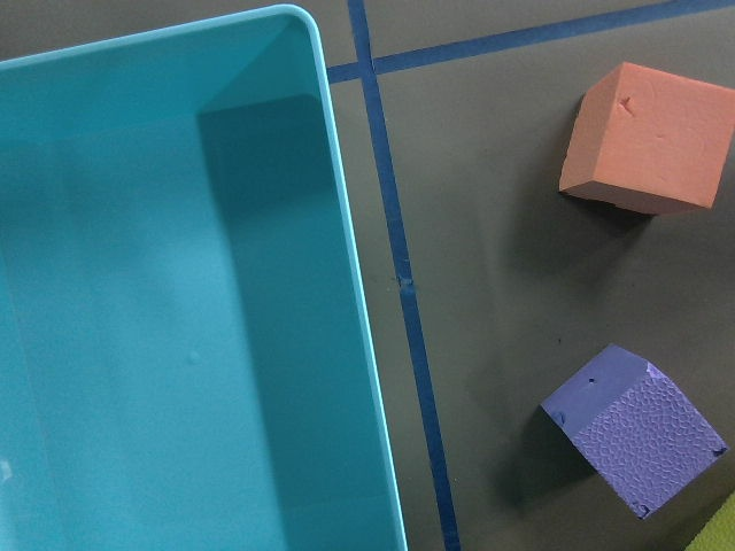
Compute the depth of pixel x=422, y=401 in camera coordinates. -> 34.1 centimetres
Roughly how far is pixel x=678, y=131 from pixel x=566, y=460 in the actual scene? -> 20.6 centimetres
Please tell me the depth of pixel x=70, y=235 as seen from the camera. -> 33.8 centimetres
